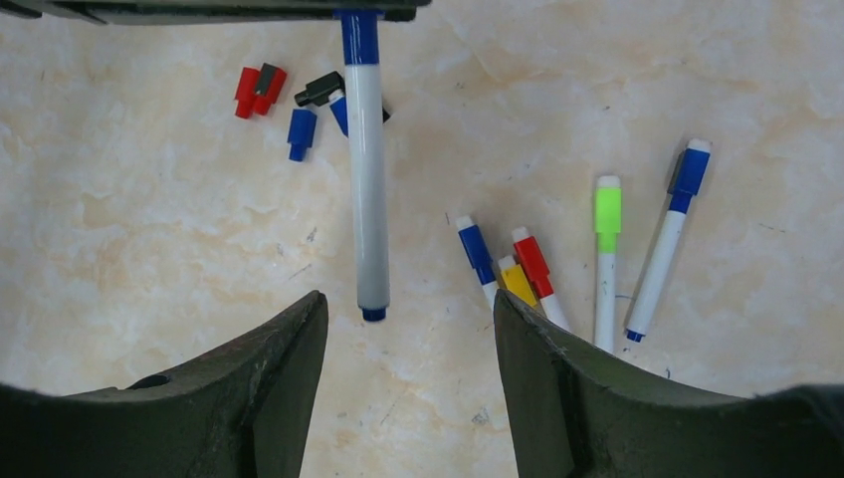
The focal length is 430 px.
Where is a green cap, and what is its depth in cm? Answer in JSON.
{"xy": [607, 194], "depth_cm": 22.9}
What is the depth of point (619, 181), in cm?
22.9
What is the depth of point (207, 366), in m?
0.082
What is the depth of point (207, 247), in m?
0.304
